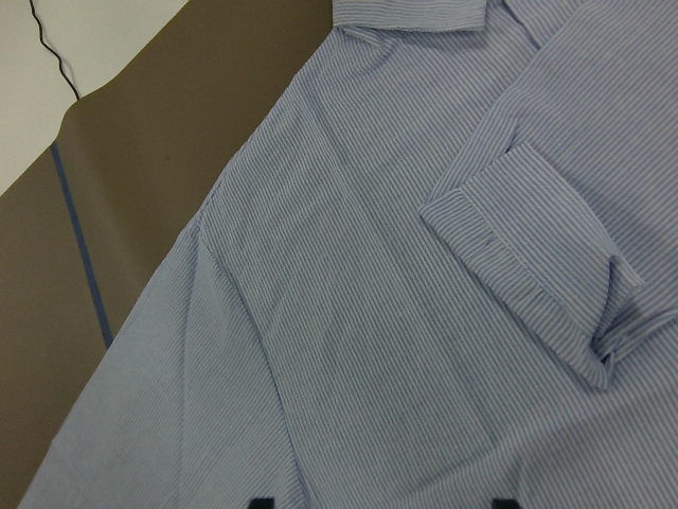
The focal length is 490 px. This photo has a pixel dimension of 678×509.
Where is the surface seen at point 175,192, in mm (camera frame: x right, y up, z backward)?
(-135, 49, -400)

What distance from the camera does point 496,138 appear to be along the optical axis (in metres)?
0.28

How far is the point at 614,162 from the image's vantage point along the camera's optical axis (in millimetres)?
248

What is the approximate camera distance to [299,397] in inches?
12.46

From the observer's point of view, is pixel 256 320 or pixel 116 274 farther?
pixel 116 274

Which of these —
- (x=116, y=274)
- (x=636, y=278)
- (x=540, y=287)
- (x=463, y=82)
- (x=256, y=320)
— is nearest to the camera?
(x=636, y=278)

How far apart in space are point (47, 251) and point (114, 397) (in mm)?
170

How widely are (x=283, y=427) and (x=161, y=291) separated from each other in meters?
0.15

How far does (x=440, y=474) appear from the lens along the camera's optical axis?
26.6 cm

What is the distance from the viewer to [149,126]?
1.395ft

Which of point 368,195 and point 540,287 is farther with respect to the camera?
point 368,195

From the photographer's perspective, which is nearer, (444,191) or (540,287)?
(540,287)

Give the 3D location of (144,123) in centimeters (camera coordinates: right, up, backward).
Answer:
(-17.1, 11.3, -42.9)

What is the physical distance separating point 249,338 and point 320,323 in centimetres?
5.8

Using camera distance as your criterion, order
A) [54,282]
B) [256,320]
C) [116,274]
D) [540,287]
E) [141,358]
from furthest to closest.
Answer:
1. [54,282]
2. [116,274]
3. [141,358]
4. [256,320]
5. [540,287]

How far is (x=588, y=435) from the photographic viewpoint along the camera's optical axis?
0.23 m

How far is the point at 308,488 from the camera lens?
0.30 m

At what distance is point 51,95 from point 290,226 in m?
0.56

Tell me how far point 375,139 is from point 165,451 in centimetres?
27.2

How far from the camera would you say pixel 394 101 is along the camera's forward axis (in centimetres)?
31.6

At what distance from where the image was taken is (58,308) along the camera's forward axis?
44.7cm

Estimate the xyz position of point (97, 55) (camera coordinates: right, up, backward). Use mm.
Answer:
(-326, 265, -658)

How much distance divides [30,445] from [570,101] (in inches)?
19.97
